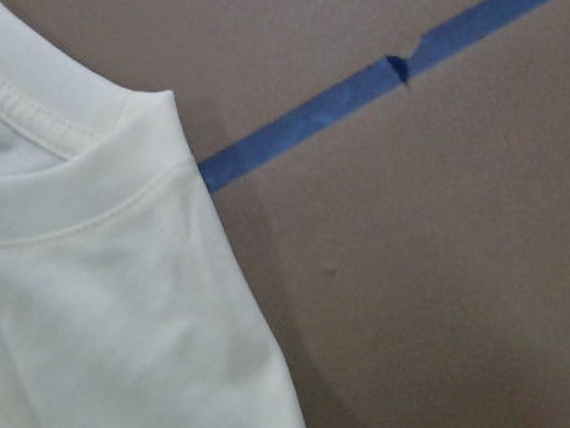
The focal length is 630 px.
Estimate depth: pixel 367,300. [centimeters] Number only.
17.2
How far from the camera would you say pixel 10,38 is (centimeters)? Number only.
20.1
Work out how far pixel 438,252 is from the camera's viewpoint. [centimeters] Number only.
17.4
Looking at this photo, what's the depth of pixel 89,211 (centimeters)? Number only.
18.4
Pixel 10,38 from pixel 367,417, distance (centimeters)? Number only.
16.0
